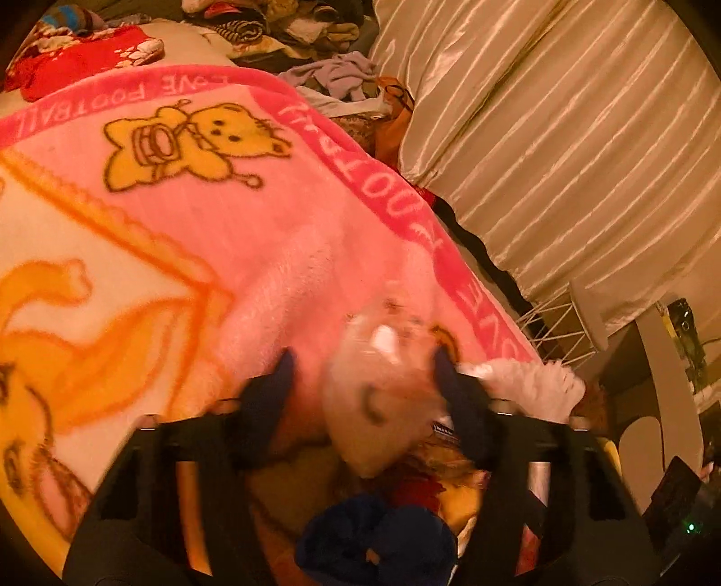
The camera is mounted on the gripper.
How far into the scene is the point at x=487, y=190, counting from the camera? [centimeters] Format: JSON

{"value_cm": 117.5}

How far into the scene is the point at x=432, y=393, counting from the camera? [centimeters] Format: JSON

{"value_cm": 10.5}

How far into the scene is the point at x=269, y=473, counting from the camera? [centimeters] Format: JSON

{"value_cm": 11.0}

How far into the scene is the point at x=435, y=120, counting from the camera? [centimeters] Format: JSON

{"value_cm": 105.9}

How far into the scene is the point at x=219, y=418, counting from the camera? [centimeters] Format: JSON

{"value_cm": 6.9}

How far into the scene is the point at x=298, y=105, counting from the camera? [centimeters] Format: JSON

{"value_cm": 33.9}

